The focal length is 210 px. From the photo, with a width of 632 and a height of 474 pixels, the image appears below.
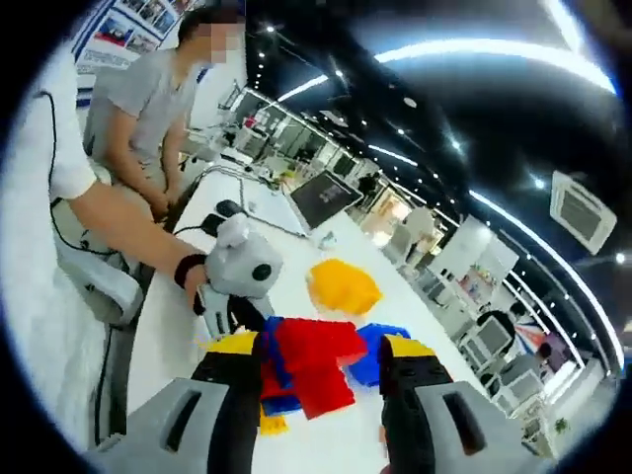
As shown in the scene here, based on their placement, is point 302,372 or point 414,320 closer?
point 302,372

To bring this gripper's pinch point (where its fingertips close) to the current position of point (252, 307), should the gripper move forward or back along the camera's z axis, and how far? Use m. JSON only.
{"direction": "forward", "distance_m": 0.097}

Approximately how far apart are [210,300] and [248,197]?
593 millimetres

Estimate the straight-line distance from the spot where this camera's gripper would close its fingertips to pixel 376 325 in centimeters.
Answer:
30.2

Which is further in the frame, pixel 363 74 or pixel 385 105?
pixel 385 105

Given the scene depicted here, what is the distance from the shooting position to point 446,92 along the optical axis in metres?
1.761

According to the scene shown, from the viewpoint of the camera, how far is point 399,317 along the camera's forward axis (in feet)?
2.236

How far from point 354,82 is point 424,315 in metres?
3.906

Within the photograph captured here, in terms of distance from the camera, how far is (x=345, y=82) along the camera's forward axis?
3.154m

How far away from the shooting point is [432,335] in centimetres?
72.9

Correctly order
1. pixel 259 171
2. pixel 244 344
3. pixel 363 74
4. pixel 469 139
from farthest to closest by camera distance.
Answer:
pixel 363 74 → pixel 469 139 → pixel 259 171 → pixel 244 344

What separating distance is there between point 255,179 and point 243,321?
2.844ft

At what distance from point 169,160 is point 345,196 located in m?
0.786

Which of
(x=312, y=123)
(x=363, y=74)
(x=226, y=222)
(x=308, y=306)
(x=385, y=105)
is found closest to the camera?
(x=226, y=222)

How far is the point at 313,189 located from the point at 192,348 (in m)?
0.807

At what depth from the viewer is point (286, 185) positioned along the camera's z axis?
44.00 inches

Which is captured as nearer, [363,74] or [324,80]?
[363,74]

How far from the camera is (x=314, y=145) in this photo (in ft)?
16.851

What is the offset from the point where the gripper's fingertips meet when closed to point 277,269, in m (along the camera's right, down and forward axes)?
(-0.058, -0.023, 0.095)

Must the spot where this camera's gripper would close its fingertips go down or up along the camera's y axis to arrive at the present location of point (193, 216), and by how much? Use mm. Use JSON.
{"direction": "up", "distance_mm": 108}

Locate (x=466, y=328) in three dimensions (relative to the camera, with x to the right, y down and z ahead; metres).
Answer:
(2.160, 1.322, 2.316)

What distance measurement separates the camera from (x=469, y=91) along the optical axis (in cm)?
143.6

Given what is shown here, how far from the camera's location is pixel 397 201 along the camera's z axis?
4648 mm

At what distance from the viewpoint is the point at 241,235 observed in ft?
0.668

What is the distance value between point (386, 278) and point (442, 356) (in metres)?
0.476

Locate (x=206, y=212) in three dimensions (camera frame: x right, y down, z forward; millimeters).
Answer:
(-295, -68, 481)

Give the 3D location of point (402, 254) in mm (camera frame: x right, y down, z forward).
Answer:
(928, 173, 2236)
